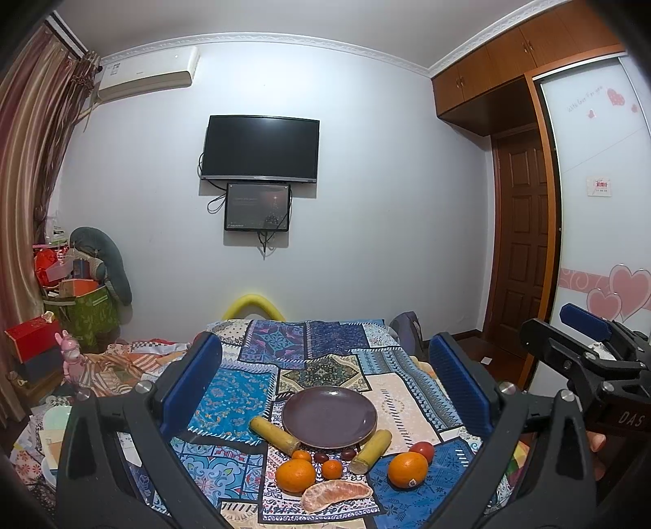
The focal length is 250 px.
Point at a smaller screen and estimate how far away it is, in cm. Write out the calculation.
Position in the image: (257, 207)
Opposite edges: (257, 232), (259, 183)
Size in the image = √((259 − 257)² + (232 − 183)²) = 49 px
Real size ≈ 29.2 cm
Depth = focal length × real size / size in the image = 250 × 29.2 / 49 = 149.0 cm
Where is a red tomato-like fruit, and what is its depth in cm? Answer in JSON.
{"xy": [423, 451], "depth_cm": 31.2}
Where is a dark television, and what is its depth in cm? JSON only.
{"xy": [260, 148], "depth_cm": 138.3}
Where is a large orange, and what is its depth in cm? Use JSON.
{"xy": [296, 475], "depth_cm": 26.2}
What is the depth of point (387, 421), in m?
0.444
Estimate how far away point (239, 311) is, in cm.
151.7
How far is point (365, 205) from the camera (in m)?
1.676
